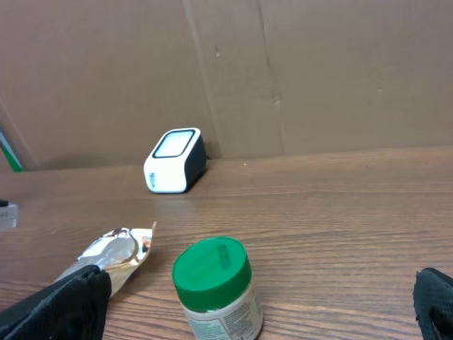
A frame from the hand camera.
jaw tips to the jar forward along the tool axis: 106 millimetres
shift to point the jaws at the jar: 39 millimetres left, then 121 millimetres down
